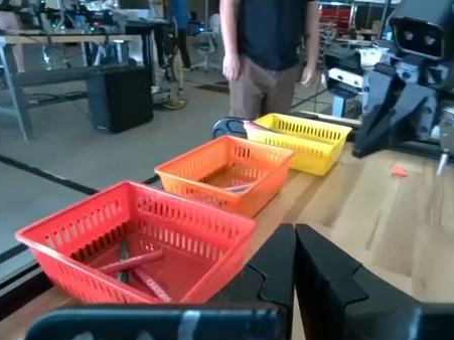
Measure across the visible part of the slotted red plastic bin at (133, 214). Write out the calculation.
Physical size ≈ 16.6 cm
Edge pixels: (21, 242), (248, 242)
Apparent size = 248 − 21 = 227 px
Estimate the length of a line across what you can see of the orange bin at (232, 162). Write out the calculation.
Physical size ≈ 14.1 cm
Edge pixels: (173, 159), (282, 186)
Apparent size = √((282 − 173)² + (186 − 159)²) = 112 px
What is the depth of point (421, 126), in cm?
34.3
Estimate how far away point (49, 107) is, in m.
3.823
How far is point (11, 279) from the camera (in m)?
0.254
